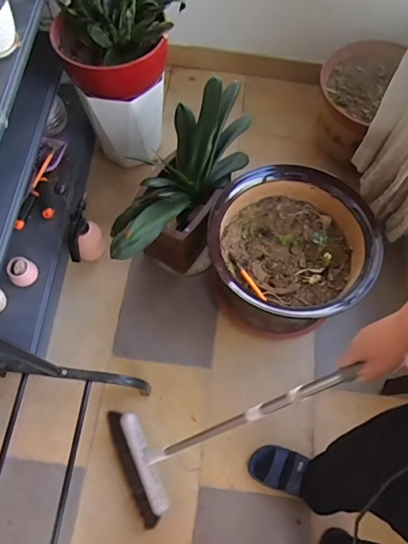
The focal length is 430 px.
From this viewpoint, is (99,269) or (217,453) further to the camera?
(99,269)

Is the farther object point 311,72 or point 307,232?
point 311,72

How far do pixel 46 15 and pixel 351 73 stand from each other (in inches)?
36.42

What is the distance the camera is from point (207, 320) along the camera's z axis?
1.27m

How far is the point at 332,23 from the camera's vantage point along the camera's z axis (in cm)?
150.0

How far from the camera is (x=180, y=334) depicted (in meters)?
1.25

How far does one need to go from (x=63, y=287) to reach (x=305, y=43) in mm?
1278

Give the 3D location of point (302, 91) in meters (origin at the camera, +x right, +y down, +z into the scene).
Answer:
(0.361, -0.661, 1.560)

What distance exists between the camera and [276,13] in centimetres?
151.8

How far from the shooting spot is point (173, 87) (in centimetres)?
160.3

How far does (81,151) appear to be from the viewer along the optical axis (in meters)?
1.35

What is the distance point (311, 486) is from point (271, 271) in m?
0.55

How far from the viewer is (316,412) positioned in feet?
3.82

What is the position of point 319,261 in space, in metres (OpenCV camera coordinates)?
(0.320, -0.028, 1.176)

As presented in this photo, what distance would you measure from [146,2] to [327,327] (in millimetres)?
996

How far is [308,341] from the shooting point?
4.097ft

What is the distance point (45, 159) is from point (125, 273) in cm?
41.4

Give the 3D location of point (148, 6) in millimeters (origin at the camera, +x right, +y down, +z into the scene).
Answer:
(-141, -671, 1077)

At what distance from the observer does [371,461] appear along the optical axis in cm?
102.2

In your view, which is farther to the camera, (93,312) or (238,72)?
(238,72)

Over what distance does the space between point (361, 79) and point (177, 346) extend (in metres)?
1.02
